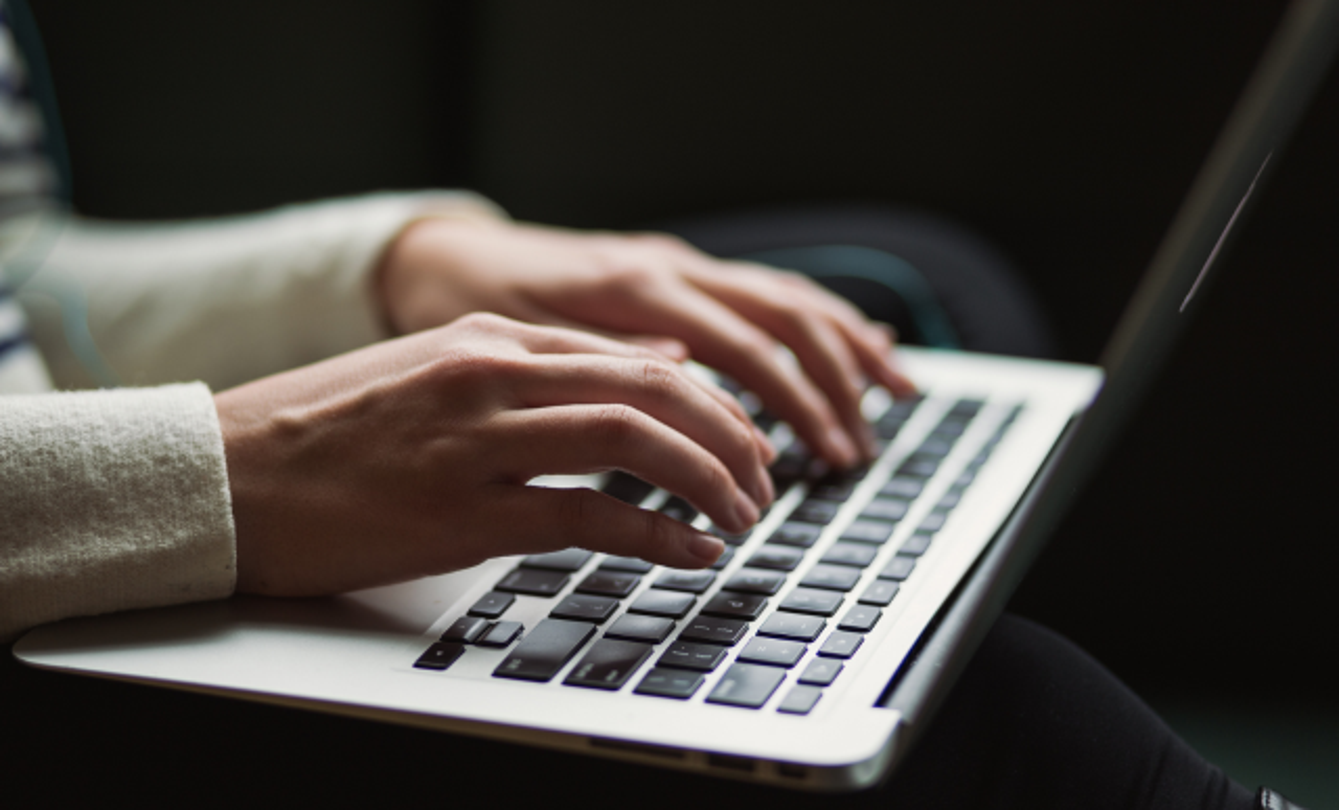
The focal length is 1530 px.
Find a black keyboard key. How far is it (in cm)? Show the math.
Position in the image: (545, 649)
Opposite edges: (494, 677), (593, 624)
Size in the image = sqrt((593 - 494)^2 + (677 - 624)^2) = 112 px
Physical size ≈ 3.3 cm
Depth = focal length * physical size / size in the image = 1530 * 3.3 / 112 = 45.1 cm
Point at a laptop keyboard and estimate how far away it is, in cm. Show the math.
Position in the image: (733, 593)
Opposite edges: (419, 668), (1017, 413)
Size in the image = sqrt((1017 - 419)^2 + (668 - 413)^2) = 650 px
Physical size ≈ 20.1 cm
Depth = focal length * physical size / size in the image = 1530 * 20.1 / 650 = 47.3 cm
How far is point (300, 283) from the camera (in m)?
0.719
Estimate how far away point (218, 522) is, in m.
0.465
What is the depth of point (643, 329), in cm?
64.0
